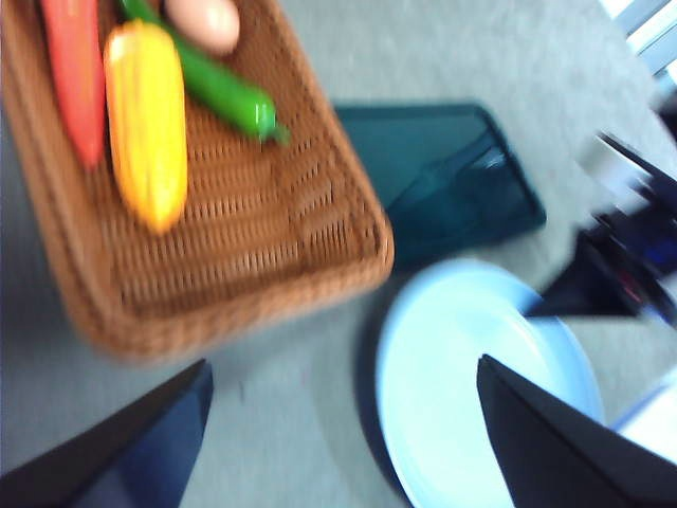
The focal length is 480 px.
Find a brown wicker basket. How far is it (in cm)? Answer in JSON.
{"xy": [266, 243], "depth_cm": 34.4}
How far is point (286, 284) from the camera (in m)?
0.284
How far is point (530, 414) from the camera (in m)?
0.092
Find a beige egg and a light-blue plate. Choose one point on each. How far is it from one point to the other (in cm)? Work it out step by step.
Beige egg: pixel (203, 19), depth ≈ 36.2 cm
Light-blue plate: pixel (440, 370), depth ≈ 37.8 cm
Gap in the image plane ≈ 32.3 cm
Depth gap = 37.8 − 36.2 = 1.6 cm
Straight-line distance = √(gap in the image plane² + depth gap²) = √(32.3² + 1.6²) = 32.3 cm
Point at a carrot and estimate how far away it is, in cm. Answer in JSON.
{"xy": [74, 74], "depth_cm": 29.1}
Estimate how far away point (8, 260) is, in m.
0.274
